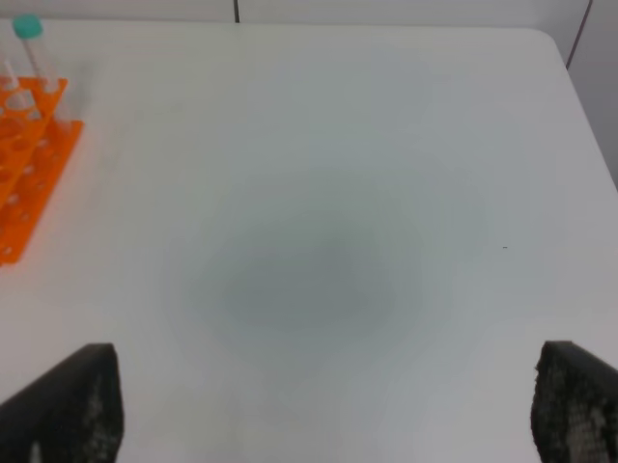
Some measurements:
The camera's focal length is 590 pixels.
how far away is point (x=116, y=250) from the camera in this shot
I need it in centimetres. Somewhere near 43.4 centimetres.
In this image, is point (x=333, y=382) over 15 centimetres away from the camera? yep
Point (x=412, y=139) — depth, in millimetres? The depth is 528 millimetres.
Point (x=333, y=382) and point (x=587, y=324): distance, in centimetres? ~17.5 centimetres
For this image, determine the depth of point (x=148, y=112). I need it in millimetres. Roughly 546 millimetres from the viewpoint.
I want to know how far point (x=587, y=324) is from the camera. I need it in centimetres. The camera is 39.3 centimetres from point (x=587, y=324).
